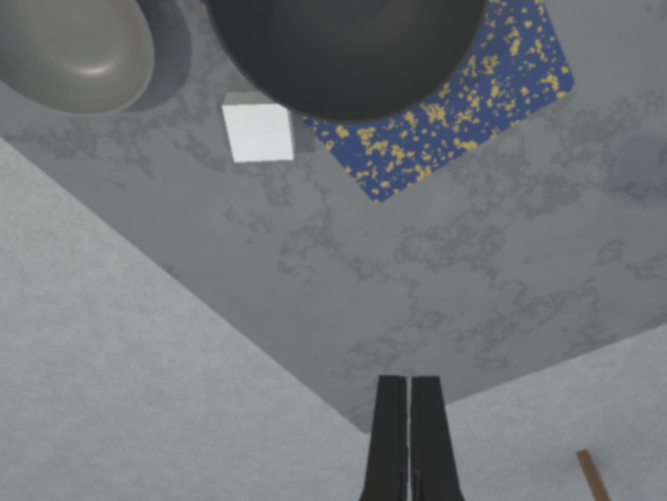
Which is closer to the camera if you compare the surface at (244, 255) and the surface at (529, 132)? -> surface at (529, 132)
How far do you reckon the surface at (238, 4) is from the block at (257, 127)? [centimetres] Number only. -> 10.1
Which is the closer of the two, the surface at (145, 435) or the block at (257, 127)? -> block at (257, 127)
